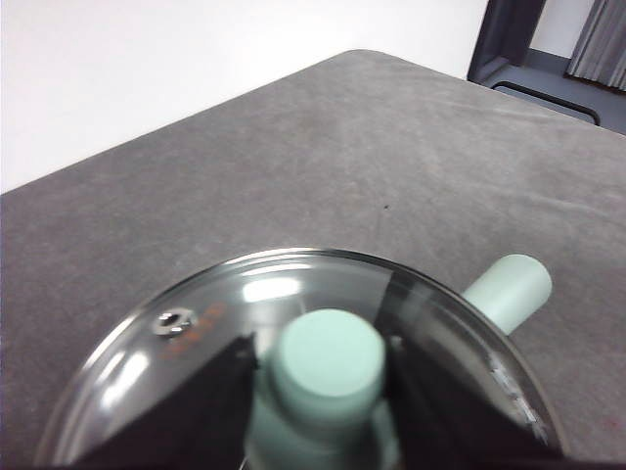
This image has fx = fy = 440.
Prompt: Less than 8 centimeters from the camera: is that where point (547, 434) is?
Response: no

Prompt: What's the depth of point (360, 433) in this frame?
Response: approx. 11.2 centimeters

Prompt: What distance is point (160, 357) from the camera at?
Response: approx. 16.5 centimeters

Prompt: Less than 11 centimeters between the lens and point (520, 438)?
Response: yes

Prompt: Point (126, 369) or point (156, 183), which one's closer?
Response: point (126, 369)

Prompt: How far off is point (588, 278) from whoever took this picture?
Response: approx. 40.5 centimeters

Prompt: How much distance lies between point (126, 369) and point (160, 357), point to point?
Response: approx. 1.2 centimeters

